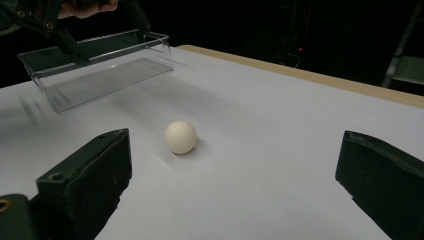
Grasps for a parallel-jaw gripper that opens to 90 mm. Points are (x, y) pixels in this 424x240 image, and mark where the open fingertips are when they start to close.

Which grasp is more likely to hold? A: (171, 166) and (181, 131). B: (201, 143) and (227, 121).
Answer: A

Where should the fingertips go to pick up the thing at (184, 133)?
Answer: [[164, 158], [198, 135]]

